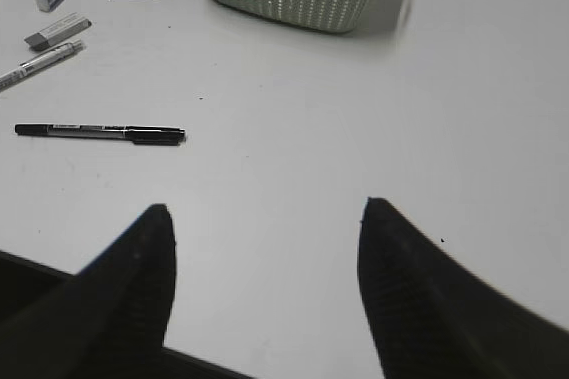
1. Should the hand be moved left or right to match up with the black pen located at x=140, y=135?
Left.
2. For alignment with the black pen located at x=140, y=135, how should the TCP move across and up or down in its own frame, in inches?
4.1 in left and 3.7 in down.
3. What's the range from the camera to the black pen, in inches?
16.0 in.
